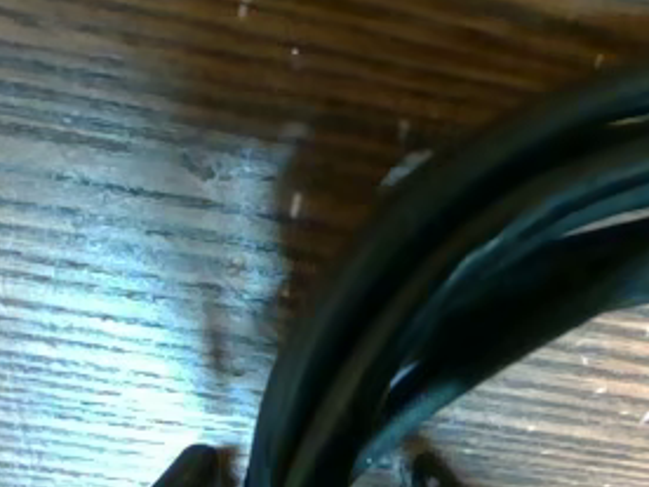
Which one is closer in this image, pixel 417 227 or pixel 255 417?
pixel 417 227

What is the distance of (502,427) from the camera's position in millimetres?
107

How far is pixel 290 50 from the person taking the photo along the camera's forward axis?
0.073m

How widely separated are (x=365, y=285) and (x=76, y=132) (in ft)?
0.113

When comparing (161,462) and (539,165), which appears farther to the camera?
(161,462)

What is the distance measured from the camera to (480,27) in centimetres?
7.2

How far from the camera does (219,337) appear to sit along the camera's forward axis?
0.095 meters

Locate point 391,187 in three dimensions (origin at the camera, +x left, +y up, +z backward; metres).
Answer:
(-0.007, 0.006, -0.082)

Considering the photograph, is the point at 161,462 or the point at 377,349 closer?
the point at 377,349

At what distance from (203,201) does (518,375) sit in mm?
48

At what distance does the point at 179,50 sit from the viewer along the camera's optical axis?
2.86 inches

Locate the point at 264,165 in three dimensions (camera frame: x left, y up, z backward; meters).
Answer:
(0.006, 0.008, -0.081)

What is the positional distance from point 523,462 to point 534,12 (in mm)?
68

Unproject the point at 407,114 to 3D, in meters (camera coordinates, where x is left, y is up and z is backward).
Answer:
(-0.008, 0.013, -0.077)

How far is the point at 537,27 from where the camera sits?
7.2 centimetres

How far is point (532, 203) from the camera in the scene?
78mm

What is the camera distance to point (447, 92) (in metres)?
0.076

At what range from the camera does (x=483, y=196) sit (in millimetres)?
79

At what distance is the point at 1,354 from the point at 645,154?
0.259 feet

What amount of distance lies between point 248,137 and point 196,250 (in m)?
0.016

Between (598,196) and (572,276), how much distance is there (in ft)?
0.035
